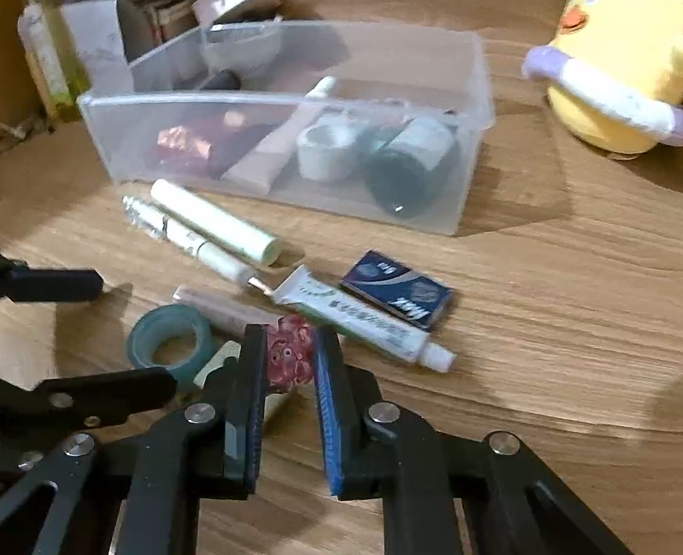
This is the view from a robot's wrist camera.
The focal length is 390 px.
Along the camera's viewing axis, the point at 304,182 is 216 millimetres out.
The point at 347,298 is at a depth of 175 millimetres.
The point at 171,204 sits 226 millimetres from the camera.
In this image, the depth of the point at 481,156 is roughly 265 millimetres.
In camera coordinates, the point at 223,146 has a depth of 211 millimetres.
